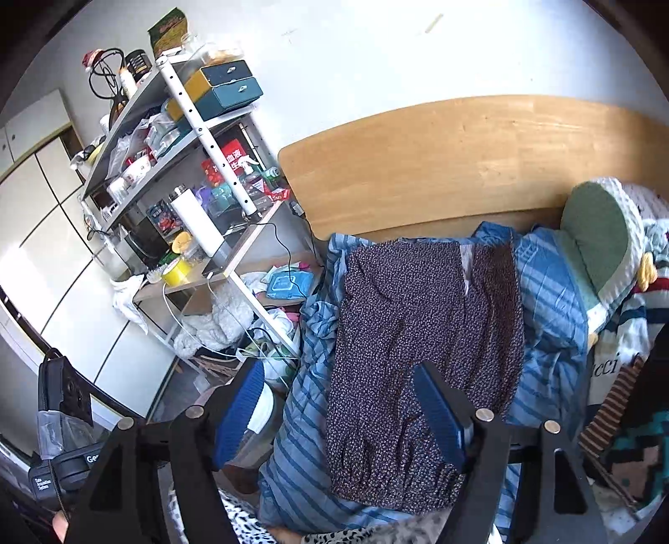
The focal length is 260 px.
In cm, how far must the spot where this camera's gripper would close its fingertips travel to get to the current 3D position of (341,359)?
50.1

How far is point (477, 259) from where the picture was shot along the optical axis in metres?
0.646

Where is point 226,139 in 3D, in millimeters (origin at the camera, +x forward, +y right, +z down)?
(695, -361, -502)

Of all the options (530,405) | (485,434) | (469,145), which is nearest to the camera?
(485,434)

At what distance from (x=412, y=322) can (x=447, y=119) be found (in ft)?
1.758

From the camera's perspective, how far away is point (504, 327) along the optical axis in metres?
0.494

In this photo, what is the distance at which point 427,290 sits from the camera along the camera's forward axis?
649mm

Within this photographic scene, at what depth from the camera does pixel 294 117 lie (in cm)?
63.0

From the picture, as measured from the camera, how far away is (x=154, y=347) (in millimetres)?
1312

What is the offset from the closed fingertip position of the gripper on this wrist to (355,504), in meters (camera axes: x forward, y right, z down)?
(0.240, 0.039, 0.380)

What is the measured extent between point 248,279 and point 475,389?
96.4 cm

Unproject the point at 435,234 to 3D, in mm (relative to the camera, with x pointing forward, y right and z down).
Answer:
(782, 328, -182)

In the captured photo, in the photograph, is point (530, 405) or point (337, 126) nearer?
point (530, 405)

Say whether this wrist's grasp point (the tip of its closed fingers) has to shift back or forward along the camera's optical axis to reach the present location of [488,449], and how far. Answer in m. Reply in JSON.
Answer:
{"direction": "back", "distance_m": 0.075}

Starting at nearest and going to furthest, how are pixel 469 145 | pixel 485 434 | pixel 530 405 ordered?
1. pixel 485 434
2. pixel 530 405
3. pixel 469 145

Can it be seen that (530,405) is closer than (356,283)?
Yes

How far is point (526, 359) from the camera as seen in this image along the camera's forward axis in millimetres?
445

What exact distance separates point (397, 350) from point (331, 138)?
583 mm

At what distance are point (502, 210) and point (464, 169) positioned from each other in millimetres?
186

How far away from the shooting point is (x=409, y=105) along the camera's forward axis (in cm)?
52.7

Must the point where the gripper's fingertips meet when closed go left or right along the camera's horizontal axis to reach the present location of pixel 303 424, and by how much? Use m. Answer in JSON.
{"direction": "left", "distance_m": 0.076}

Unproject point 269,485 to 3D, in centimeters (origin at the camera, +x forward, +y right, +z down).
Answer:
(48.8, -16.1, 48.6)

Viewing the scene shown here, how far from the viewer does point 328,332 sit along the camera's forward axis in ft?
2.363

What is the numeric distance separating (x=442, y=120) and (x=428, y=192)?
223mm

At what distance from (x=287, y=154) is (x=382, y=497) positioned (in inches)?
34.47

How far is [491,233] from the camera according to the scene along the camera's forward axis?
0.679 meters
